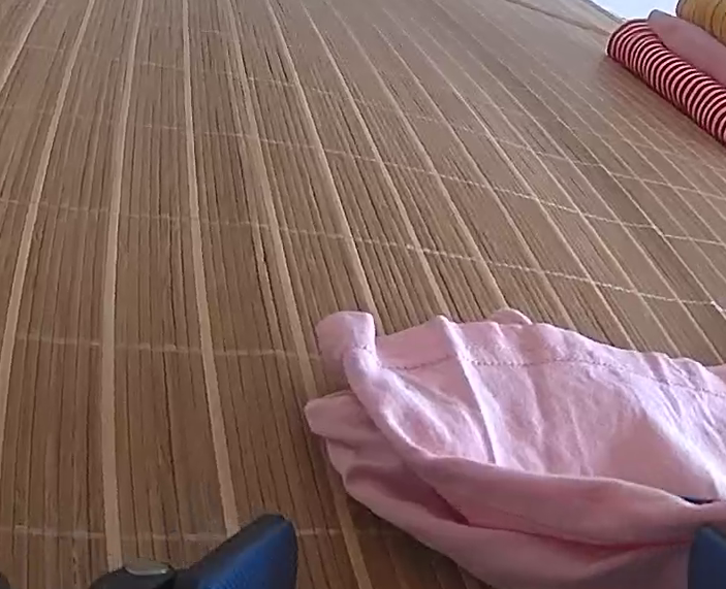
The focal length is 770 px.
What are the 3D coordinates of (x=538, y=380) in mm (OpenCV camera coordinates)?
(52, 25, 223)

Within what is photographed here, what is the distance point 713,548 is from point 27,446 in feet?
0.492

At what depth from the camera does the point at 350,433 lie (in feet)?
0.632

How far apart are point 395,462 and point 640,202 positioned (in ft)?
1.010

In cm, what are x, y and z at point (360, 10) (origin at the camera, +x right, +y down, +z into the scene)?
(-0.7, -22.4, 58.2)

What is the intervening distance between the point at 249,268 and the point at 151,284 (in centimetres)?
3.5

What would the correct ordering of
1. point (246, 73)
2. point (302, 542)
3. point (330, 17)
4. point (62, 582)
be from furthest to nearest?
point (330, 17)
point (246, 73)
point (302, 542)
point (62, 582)

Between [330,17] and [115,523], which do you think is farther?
[330,17]

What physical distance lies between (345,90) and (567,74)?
0.324m

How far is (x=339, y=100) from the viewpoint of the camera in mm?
392

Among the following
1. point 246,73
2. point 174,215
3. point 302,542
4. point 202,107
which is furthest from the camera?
point 246,73

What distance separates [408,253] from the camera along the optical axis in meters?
0.290

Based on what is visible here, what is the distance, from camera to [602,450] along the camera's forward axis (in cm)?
21.3

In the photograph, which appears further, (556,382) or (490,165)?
(490,165)

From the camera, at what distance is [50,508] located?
0.522 ft

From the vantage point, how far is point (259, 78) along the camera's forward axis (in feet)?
1.246

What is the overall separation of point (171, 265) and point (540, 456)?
12.8 cm

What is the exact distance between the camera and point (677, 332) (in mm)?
315

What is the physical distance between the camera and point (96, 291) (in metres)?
0.219

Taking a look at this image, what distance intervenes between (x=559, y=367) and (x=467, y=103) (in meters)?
0.275

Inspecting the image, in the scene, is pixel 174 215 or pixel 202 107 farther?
pixel 202 107

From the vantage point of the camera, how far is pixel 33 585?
0.143 metres

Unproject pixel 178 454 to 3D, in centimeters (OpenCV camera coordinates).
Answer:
(-4.7, 3.9, 18.5)
